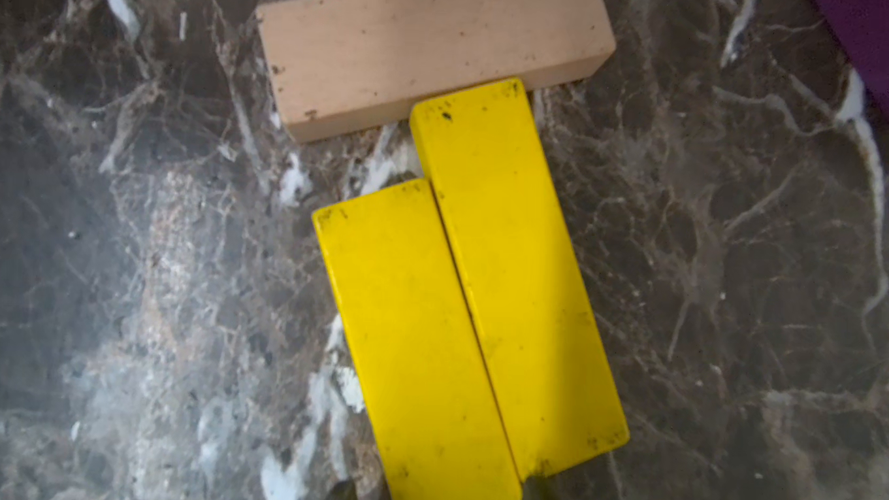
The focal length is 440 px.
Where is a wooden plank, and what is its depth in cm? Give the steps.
Position in the image: (372, 48)
Edge pixels: (270, 76), (602, 2)
Span in pixels = √((602 - 270)² + (76 - 2)²) = 340 px
True span ≈ 8.8 cm
Depth = focal length × true span / span in pixels = 440 × 8.8 / 340 = 11.4 cm
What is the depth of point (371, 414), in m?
0.10
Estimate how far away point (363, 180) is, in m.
0.12
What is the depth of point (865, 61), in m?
0.14
